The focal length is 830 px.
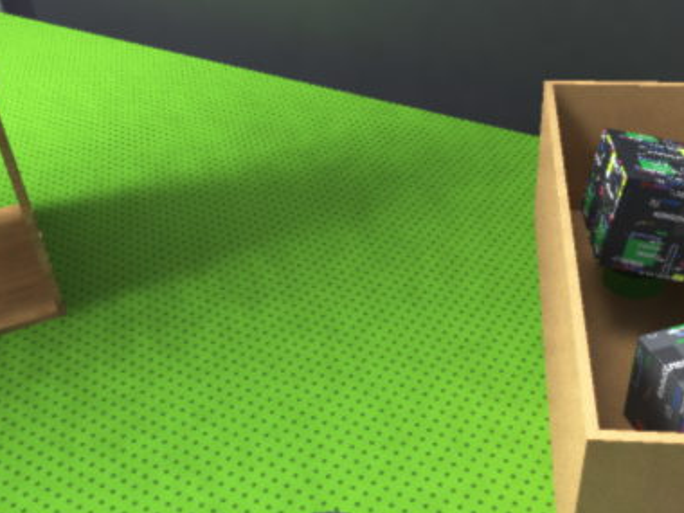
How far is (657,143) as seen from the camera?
58.3 centimetres

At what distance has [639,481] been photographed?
1.197 ft

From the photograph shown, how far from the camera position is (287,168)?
81.5cm

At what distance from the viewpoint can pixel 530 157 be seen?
2.633 ft

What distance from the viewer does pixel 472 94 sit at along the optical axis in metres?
0.946

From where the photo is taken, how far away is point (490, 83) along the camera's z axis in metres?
0.925
